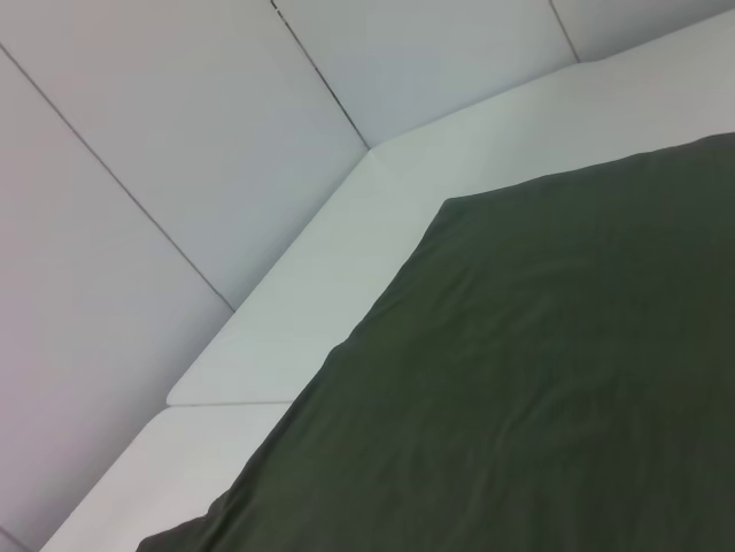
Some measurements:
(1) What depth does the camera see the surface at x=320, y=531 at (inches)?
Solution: approx. 19.6 in
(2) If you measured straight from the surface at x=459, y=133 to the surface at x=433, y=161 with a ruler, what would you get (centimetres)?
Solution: approx. 6.3 cm
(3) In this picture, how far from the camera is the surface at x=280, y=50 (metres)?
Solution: approx. 1.073 m
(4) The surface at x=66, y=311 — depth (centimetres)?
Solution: approx. 85.2 cm
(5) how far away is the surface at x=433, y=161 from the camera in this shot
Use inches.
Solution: approx. 38.0 in
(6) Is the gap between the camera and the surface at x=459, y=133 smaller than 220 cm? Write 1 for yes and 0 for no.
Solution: 1
